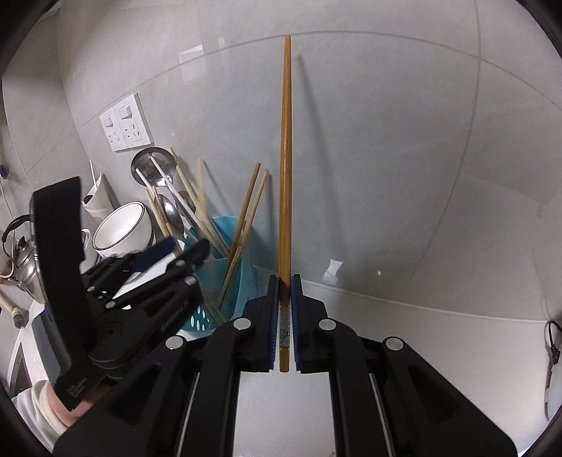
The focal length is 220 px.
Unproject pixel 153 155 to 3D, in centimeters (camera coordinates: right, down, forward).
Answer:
(-16.9, -9.5, 22.7)

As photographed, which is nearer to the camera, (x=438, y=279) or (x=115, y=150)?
(x=438, y=279)

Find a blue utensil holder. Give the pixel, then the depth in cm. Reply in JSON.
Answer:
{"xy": [208, 317], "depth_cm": 24.6}

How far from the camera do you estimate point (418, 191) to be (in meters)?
0.171

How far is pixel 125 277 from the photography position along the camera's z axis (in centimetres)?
14.7

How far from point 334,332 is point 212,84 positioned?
0.750 ft

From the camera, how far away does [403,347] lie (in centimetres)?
6.2

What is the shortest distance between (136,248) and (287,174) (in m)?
0.406

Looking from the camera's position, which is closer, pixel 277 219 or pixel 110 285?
pixel 110 285

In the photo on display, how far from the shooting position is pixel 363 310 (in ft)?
0.996

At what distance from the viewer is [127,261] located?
151 millimetres

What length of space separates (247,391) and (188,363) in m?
0.245

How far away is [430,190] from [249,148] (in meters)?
0.185

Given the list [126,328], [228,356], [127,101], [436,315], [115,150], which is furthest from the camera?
[115,150]

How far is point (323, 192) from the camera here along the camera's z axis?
0.218 meters

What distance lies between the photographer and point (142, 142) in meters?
0.265

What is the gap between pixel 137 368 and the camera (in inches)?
1.90

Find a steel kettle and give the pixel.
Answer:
[21, 257]

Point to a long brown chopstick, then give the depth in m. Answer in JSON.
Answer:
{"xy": [285, 157], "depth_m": 0.121}

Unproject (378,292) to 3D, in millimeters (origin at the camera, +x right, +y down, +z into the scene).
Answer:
(142, 95, 300)
